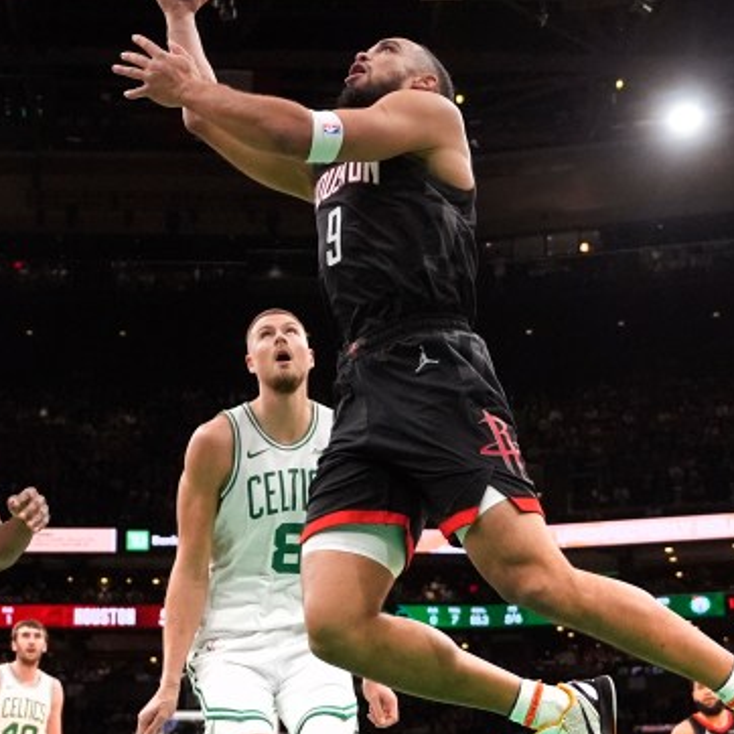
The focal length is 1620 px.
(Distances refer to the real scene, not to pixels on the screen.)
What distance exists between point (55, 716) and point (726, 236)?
2485 centimetres

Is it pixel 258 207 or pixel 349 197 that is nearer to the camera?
pixel 349 197

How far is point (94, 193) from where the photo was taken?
33238mm

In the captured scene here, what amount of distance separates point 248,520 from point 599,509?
1040 inches

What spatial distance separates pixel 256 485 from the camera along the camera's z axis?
683cm

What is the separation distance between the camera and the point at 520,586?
180 inches

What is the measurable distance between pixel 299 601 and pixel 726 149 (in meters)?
27.7

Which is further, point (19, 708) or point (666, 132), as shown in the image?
point (666, 132)

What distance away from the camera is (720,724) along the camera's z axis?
1201cm

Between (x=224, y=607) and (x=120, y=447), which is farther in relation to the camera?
(x=120, y=447)

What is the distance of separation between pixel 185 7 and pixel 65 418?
101 ft

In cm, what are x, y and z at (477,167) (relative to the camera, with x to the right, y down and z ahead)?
(226, -407, 3339)

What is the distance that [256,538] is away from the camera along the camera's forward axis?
681 centimetres

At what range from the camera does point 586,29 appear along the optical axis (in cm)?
2349

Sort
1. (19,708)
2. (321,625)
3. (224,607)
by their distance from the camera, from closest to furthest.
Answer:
(321,625)
(224,607)
(19,708)

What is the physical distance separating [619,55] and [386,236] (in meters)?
19.3

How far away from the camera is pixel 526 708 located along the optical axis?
4.91 metres

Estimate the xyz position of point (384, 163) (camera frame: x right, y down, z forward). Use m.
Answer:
(0.05, -0.63, 5.04)

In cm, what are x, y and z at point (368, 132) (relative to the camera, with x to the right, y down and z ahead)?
(0, -67, 471)

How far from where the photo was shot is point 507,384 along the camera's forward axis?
37197 millimetres

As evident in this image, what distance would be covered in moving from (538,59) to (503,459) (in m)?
20.4

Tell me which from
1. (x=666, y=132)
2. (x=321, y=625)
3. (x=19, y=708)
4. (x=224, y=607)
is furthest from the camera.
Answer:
(x=666, y=132)

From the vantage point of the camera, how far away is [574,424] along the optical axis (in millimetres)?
35041
